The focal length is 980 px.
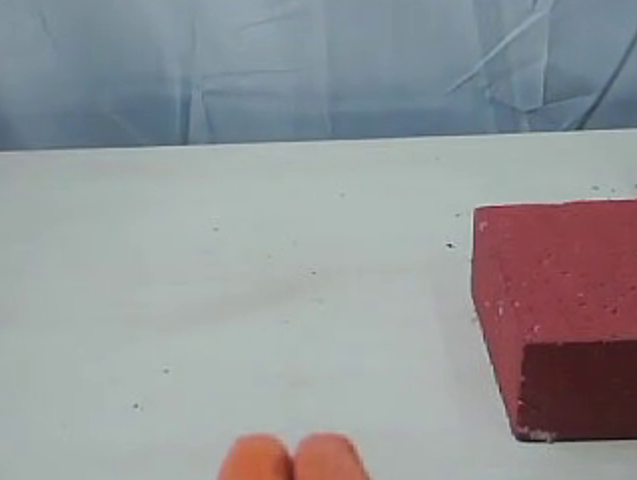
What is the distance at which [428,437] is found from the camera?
0.420 metres

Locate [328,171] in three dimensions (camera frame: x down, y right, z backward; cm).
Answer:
(-4.6, 0.7, -65.9)

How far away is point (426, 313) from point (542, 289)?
0.089m

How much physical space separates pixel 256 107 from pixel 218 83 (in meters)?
0.033

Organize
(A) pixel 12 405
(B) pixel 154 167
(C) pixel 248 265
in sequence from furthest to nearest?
(B) pixel 154 167 > (C) pixel 248 265 > (A) pixel 12 405

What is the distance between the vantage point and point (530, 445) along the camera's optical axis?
415mm

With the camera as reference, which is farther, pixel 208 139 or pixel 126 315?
pixel 208 139

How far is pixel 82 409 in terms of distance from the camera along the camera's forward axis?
1.446ft

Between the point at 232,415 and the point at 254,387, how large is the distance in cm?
2.3

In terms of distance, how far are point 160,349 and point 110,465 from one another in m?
0.083

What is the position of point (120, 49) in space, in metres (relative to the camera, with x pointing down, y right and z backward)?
(-0.138, -0.143, -0.708)

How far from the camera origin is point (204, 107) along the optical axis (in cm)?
73.0

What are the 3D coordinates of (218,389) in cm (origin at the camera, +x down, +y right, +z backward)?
(6.9, -4.6, -45.2)

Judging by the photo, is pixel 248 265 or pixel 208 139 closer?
pixel 248 265

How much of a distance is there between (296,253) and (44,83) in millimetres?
275

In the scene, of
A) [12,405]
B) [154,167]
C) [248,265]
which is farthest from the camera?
[154,167]

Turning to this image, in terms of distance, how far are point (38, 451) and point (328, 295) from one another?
0.569 ft

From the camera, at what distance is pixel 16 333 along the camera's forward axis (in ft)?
1.629

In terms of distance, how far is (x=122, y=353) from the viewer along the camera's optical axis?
18.85 inches

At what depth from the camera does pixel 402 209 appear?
1.989 feet

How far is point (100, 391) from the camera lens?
45.2 cm

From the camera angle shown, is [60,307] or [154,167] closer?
[60,307]

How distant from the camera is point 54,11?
69.4 cm
